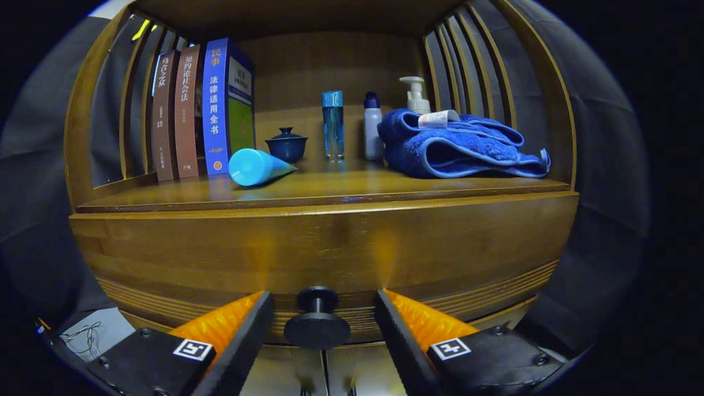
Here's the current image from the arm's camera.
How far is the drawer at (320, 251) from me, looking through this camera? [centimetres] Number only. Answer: 12.6
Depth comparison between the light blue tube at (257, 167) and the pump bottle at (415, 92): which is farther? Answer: pump bottle
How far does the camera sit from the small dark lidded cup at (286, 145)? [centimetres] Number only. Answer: 34.8
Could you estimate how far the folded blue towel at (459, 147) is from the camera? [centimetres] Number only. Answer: 18.0
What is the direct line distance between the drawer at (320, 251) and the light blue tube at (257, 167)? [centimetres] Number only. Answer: 8.8
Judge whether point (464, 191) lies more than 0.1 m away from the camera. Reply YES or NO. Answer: YES
